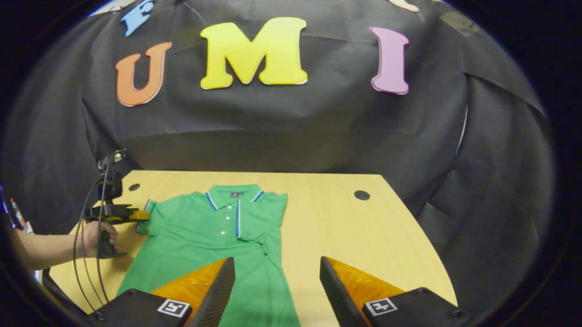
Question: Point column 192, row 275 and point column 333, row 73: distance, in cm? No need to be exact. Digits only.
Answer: 63

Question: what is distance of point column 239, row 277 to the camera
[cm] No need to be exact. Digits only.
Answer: 29

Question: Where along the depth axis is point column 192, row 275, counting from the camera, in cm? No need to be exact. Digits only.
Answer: 9

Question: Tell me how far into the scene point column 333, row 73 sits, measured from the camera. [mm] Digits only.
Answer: 520

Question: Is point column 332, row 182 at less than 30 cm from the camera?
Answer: no

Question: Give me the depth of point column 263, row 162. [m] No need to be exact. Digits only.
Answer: 0.67

